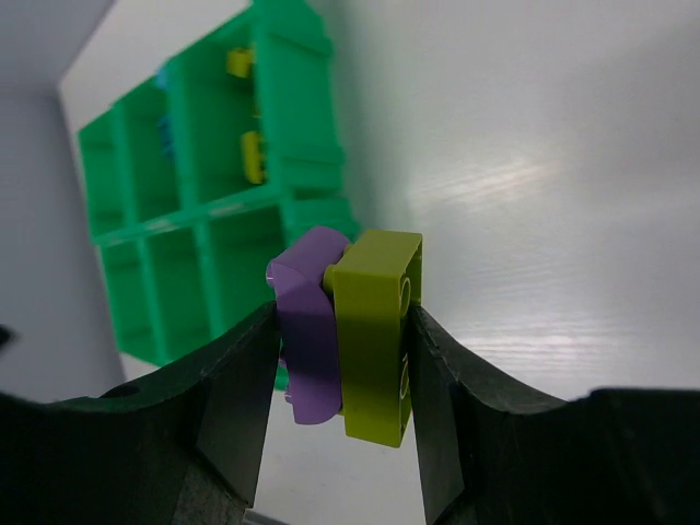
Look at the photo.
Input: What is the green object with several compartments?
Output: A divided tray.
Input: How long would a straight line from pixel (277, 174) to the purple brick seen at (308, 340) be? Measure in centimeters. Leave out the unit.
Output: 19.0
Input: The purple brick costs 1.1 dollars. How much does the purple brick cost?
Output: 1.1 dollars
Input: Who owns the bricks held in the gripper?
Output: The photo can't tell that.
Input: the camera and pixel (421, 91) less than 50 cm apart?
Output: yes
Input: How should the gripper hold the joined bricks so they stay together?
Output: Gently but firmly, without twisting.
